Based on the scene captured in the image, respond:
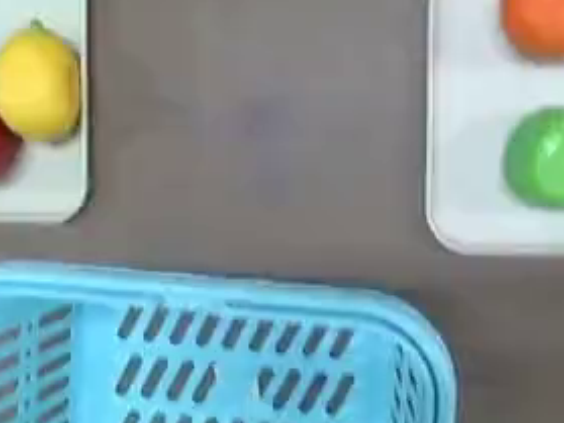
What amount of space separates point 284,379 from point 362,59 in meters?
0.262

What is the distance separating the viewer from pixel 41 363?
591 millimetres

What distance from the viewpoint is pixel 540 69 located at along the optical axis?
584 mm

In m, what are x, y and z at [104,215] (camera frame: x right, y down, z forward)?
(-0.143, 0.003, 0.644)

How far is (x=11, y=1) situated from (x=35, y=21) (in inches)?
1.41

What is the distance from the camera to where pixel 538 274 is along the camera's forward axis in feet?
1.961

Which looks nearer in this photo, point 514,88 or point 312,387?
point 514,88

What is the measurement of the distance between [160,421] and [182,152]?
0.732 ft

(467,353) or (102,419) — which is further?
(102,419)

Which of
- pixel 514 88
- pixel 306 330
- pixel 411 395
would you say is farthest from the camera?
pixel 306 330

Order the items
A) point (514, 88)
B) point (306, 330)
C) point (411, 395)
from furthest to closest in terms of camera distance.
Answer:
point (306, 330), point (514, 88), point (411, 395)

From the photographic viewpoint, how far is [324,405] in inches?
24.82

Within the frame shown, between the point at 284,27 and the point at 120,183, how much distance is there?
0.593 ft

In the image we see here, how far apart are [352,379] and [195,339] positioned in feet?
0.433

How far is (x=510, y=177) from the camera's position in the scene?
1.866 feet

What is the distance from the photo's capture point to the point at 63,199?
0.645 meters

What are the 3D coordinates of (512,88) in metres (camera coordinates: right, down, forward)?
(0.176, -0.094, 0.588)

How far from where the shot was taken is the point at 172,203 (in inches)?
24.99

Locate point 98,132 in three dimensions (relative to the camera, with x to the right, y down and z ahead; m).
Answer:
(-0.147, -0.063, 0.638)

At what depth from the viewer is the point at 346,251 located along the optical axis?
61.8cm

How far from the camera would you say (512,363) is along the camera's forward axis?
1.990ft
